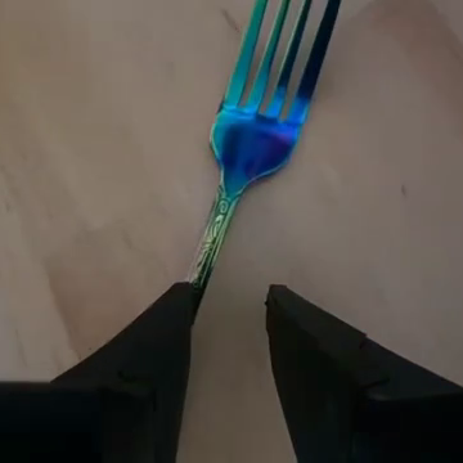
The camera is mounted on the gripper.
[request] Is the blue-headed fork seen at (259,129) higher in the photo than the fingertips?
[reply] yes
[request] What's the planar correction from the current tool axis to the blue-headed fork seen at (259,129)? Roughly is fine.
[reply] right 1 centimeter; up 4 centimeters
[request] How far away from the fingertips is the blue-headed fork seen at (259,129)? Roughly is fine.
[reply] 5 centimeters
